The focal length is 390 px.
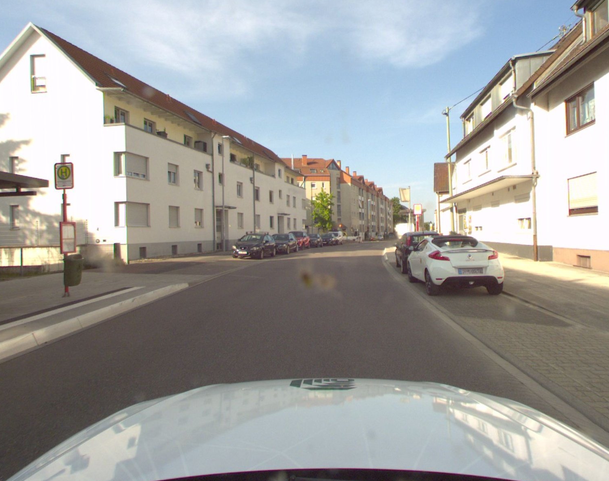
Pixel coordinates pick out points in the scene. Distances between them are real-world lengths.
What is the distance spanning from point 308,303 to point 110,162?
60.1ft

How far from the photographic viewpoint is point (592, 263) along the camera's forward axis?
12.2m

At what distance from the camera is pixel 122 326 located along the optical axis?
676 centimetres

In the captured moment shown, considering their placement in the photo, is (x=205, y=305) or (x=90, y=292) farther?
(x=90, y=292)

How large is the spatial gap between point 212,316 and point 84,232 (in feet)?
60.4

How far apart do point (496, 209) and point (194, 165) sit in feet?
65.9

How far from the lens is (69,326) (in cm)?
665

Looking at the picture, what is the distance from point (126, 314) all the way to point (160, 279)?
17.5ft

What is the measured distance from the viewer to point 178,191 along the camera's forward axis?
26569 millimetres

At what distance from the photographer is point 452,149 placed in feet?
89.4

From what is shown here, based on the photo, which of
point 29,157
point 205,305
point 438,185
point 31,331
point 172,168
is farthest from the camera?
point 438,185

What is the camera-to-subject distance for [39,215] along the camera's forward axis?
2258 cm

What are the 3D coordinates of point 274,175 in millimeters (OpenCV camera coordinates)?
(-3260, -7233, 43920)

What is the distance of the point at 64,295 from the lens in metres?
9.56

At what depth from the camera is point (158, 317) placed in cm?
737

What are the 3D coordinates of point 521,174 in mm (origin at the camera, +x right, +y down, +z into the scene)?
(9000, -2703, 15898)

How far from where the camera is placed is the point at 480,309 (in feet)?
24.3

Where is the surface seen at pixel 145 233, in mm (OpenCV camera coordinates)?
(-9309, -417, 23458)

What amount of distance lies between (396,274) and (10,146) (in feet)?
74.9

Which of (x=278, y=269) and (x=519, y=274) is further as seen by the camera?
(x=278, y=269)

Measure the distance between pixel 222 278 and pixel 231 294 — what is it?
379 centimetres

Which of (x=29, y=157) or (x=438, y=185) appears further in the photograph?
(x=438, y=185)

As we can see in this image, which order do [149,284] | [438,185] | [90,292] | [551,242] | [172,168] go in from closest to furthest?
[90,292], [149,284], [551,242], [172,168], [438,185]
